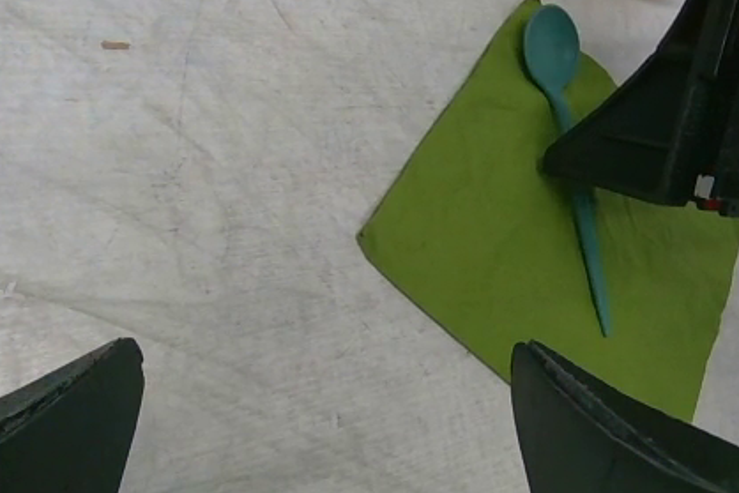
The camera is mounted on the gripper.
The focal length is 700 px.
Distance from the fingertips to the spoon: 29.3 cm.
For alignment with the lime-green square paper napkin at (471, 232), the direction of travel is right.
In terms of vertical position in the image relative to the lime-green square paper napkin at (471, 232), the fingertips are further down.
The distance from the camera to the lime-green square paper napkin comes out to 32.7 cm.
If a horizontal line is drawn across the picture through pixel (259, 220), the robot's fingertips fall below it.
